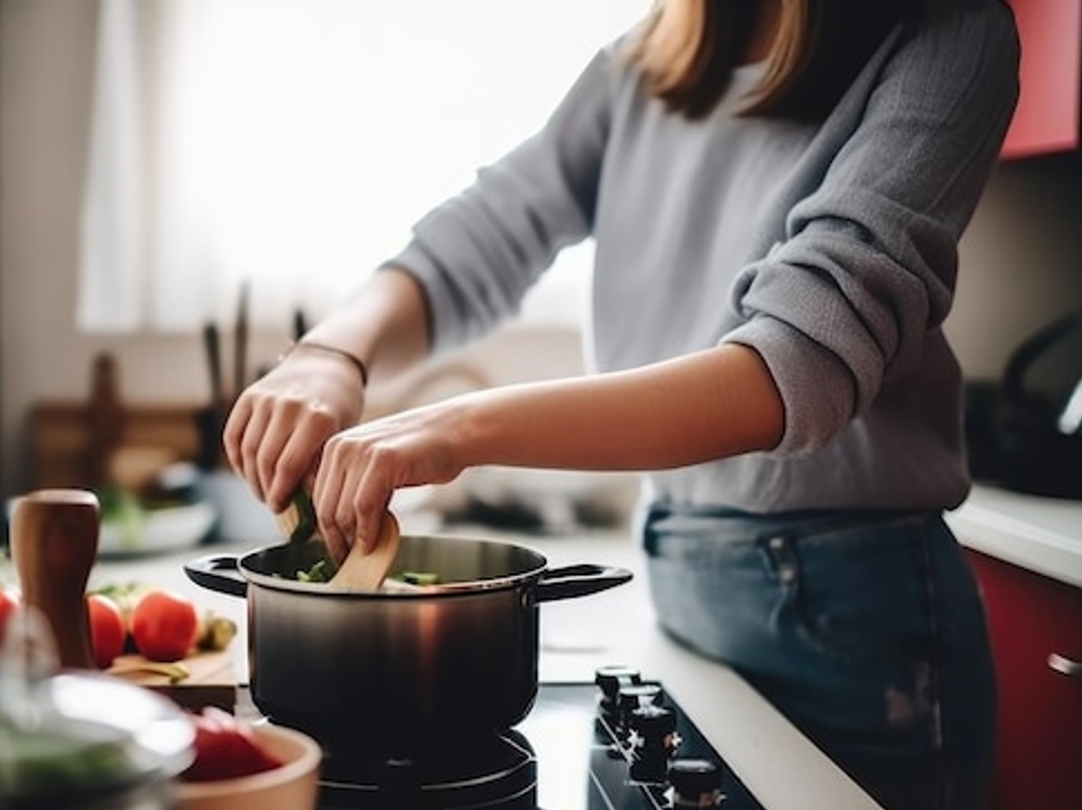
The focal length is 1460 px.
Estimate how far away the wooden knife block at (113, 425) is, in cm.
255.1
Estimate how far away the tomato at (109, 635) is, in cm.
120.8
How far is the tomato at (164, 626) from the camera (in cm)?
122.3
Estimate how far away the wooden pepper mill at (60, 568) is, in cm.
97.7
